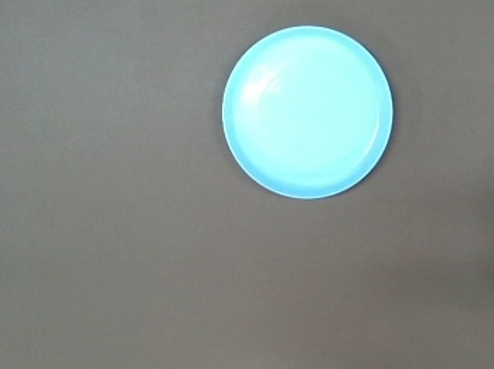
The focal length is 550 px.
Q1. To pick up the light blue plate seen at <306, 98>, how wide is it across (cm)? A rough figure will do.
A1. 19 cm

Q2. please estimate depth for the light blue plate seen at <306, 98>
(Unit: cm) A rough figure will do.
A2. 61 cm

